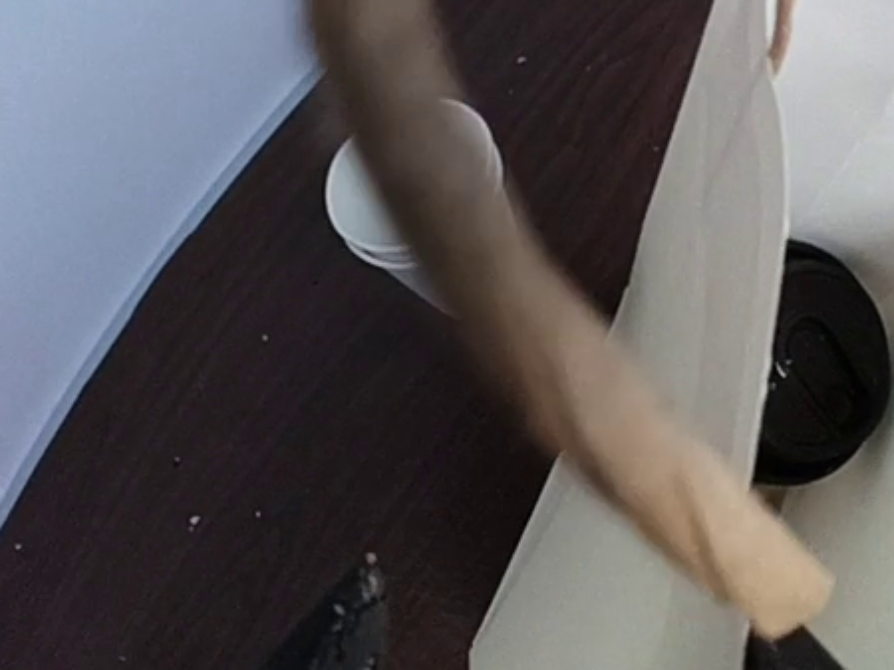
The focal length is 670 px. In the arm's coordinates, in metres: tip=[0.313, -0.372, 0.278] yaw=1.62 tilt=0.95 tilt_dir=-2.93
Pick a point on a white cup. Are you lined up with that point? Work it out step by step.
White cup: pixel (360, 219)
Where the gripper would land if lowered straight down: (661, 596)
Offset right in the image ≈ -0.124 m
Offset up in the image ≈ 0.167 m
Image right, in the arm's axes = (cos(yaw), sin(yaw)) = (cos(1.62), sin(1.62)) = (-0.049, 0.999)
Image up, in the arm's axes = (-sin(yaw), cos(yaw)) = (-0.999, -0.049)
Move = offset right × image right + offset up × image up = -0.124 × (-0.049, 0.999) + 0.167 × (-0.999, -0.049) = (-0.161, -0.132) m
Target = tip + move = (0.313, -0.372) + (-0.161, -0.132) = (0.152, -0.504) m
Length of the move = √((-0.161)² + (-0.132)²) = 0.208 m
Lined up (within 0.02 m)? 0.208 ≥ 0.02, so no
